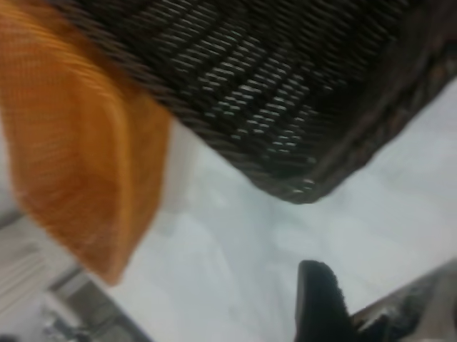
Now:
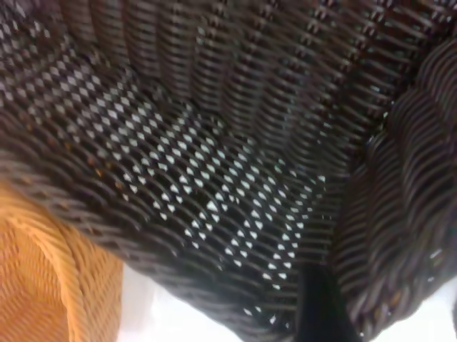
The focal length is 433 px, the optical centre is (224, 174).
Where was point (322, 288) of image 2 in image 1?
on the gripper
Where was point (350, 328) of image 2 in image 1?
on the gripper
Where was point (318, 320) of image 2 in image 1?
on the gripper
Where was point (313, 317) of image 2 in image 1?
on the gripper
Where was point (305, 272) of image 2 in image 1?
on the gripper
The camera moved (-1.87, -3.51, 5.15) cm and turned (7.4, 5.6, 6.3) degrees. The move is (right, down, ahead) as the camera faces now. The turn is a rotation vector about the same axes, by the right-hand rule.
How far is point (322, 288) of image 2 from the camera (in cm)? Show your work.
In image 1: it moves with the camera, so can't triangulate
Depth by eye ~ 10.5 cm
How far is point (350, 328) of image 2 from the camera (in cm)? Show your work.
In image 1: it moves with the camera, so can't triangulate
Depth by eye ~ 9.0 cm
